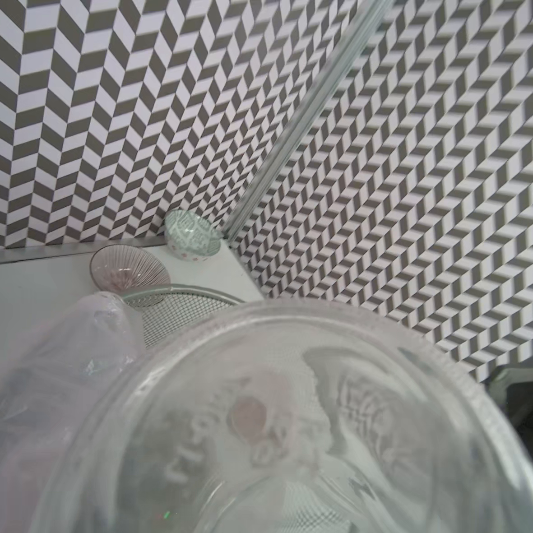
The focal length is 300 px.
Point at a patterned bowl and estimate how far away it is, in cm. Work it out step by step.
Pixel: (194, 238)
Opposite edges: (189, 260), (195, 213)
Span in the image = √((195 - 189)² + (260 - 213)²) = 47 px
Actual span ≈ 9.8 cm
Distance from the camera = focal length · actual span / span in the image = 300 · 9.8 / 47 = 62.6 cm
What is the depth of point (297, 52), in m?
0.479
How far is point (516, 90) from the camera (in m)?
0.450
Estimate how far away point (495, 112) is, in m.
0.469
